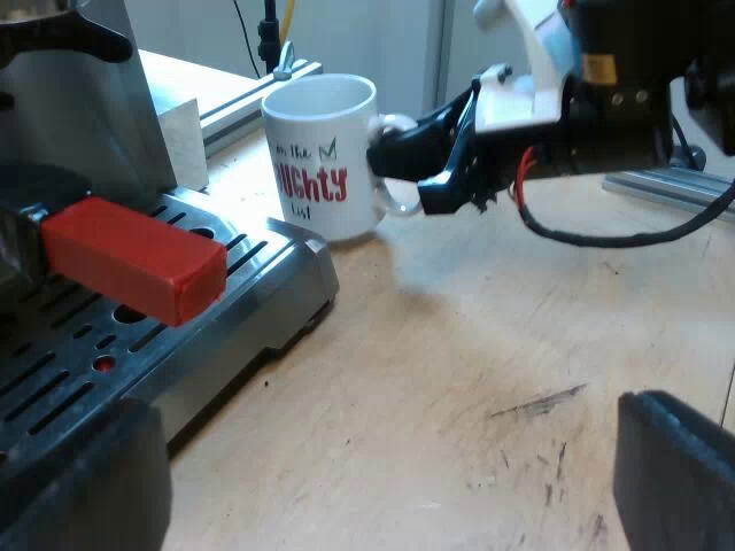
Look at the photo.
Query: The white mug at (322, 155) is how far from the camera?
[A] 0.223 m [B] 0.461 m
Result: [B] 0.461 m
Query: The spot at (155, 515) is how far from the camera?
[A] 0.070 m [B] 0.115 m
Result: [B] 0.115 m
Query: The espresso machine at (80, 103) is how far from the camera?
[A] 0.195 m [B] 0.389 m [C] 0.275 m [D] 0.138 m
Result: [B] 0.389 m
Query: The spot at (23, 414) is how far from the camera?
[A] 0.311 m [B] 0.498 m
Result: [A] 0.311 m
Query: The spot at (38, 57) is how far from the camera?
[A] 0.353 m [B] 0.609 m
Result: [A] 0.353 m
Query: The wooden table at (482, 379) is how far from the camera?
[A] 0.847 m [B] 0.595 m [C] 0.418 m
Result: [C] 0.418 m
